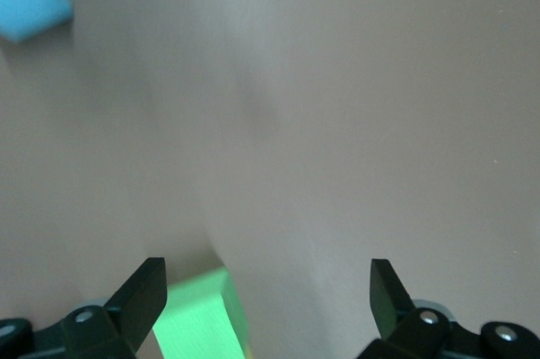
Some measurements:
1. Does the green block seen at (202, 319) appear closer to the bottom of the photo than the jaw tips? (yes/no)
Yes.
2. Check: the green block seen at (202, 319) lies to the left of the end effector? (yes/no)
yes
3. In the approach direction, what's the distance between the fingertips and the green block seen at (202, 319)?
4.1 in from the fingertips.
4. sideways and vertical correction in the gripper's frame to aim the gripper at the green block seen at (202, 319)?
It's 2.3 in to the left and 3.3 in down in the gripper's frame.
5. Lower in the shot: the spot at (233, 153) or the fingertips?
The fingertips are lower in the shot.
